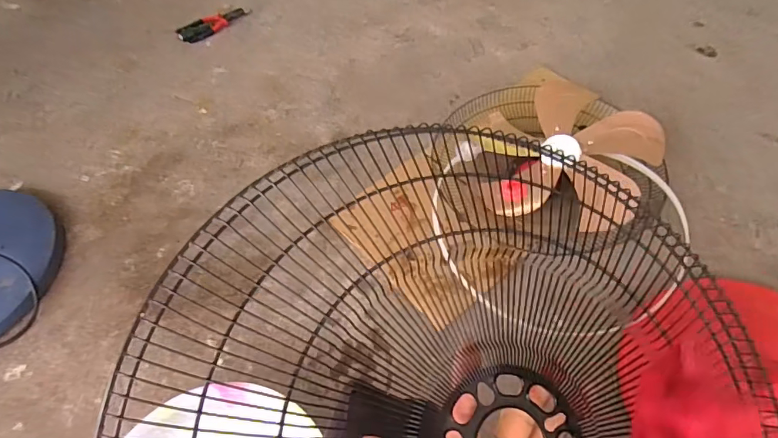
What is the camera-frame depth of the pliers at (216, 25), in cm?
145.2
